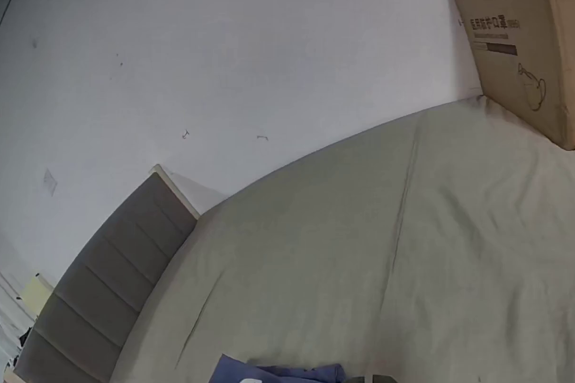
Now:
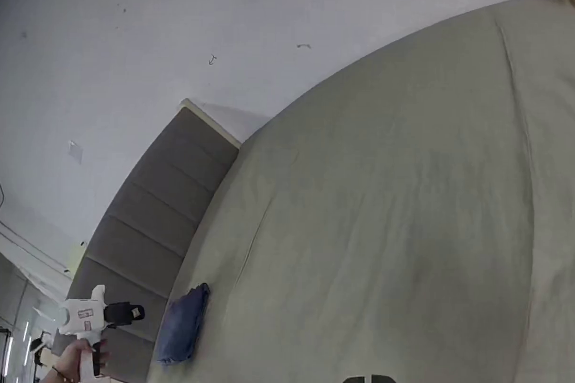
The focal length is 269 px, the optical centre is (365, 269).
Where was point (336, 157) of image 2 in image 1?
[270, 249]
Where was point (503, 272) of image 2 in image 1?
[357, 341]
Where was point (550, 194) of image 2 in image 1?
[399, 287]
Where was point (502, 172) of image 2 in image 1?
[372, 271]
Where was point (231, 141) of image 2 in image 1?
[192, 212]
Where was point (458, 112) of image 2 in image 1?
[358, 221]
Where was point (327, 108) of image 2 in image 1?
[272, 200]
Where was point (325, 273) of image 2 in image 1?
[250, 338]
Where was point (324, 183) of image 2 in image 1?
[258, 269]
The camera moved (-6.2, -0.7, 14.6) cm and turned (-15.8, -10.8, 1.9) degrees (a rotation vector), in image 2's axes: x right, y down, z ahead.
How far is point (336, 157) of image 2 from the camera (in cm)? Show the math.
In image 1: (270, 249)
Lens distortion: too large to triangulate
Depth: about 47.4 cm
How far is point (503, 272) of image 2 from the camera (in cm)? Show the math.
In image 1: (357, 341)
Lens distortion: too large to triangulate
Depth: about 21.7 cm
